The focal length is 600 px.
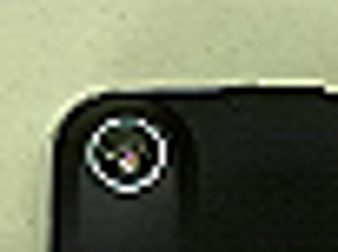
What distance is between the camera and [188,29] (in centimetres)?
65.4

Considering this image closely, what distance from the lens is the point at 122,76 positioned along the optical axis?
1.853ft

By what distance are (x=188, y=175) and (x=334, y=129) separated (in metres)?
0.124

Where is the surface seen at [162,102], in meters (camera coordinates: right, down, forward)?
(-0.003, -0.018, 0.482)

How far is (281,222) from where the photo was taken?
447 millimetres

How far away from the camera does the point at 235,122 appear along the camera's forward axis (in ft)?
1.565

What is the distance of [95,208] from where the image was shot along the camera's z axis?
45.0cm

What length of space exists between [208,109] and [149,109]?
45 millimetres

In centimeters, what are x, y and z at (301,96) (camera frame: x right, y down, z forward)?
(10.8, -2.5, 49.1)

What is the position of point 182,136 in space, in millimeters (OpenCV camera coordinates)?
(11, 8, 470)

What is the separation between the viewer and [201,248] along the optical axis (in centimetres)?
44.1

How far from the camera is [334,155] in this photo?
1.530ft

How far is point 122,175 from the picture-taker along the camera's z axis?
1.477 feet

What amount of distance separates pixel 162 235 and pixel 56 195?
0.078 metres

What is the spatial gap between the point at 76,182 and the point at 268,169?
0.139 metres

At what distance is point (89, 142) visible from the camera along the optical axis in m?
0.466
